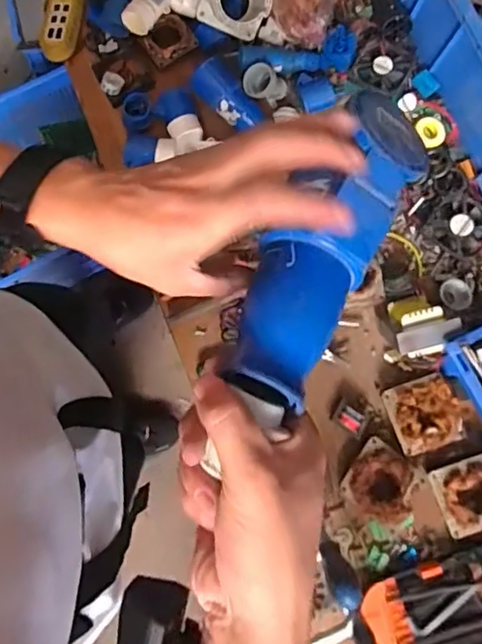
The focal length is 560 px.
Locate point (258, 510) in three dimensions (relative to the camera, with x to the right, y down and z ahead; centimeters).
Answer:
(0.6, 7.4, 27.6)

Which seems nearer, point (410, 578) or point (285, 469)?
point (285, 469)

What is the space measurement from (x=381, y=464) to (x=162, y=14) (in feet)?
2.369

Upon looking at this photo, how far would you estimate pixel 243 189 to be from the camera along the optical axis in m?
0.275

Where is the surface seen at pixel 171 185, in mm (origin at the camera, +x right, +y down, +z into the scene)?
(-40, -79, 300)

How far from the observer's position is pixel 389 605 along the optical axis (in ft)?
2.624

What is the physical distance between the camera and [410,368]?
810 millimetres

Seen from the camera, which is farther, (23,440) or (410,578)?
(410,578)

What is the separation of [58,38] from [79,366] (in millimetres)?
572

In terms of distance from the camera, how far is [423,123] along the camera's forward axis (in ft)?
2.785

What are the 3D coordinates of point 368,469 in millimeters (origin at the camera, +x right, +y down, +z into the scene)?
(153, 161, 789)

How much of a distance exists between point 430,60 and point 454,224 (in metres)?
0.270

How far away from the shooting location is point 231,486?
0.920 ft

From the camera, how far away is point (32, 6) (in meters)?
1.136

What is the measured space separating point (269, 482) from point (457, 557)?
2.013 ft

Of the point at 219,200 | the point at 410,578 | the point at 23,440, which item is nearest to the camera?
the point at 219,200

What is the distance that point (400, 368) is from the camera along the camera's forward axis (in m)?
0.817

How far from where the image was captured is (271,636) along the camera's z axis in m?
0.282

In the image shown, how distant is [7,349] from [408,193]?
0.623 meters

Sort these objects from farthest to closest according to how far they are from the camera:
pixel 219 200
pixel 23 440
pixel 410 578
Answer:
1. pixel 410 578
2. pixel 23 440
3. pixel 219 200

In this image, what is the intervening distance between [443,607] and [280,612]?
1.985ft

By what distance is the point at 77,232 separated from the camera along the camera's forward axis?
1.042 ft
